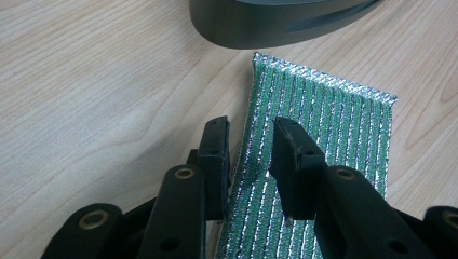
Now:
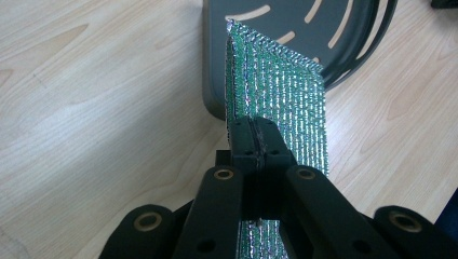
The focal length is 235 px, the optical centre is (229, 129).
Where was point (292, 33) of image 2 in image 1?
out of view
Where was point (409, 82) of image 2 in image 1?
out of view
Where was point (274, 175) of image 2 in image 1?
on the gripper
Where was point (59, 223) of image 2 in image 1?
out of view
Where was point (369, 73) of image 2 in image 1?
out of view
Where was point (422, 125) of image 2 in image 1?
out of view
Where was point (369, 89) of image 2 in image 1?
[447, 10]
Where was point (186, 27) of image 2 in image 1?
out of view
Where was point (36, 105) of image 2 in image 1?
out of view
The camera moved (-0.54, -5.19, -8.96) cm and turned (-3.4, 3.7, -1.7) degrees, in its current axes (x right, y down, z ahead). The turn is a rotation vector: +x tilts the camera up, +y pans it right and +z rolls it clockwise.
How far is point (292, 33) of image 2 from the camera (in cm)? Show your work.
In image 1: out of view, so can't triangulate
Depth by eye ≈ 26.4 cm
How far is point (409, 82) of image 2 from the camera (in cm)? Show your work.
In image 1: out of view, so can't triangulate
Depth by eye ≈ 29.6 cm
